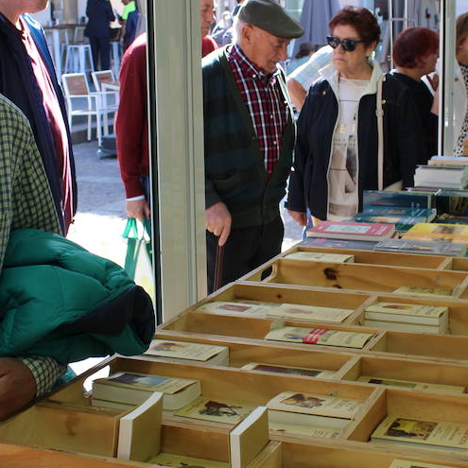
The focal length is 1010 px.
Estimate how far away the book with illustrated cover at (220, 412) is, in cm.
202.1
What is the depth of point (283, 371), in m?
2.227
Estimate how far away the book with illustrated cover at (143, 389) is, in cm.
201.6
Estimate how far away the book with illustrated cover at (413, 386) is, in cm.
215.2
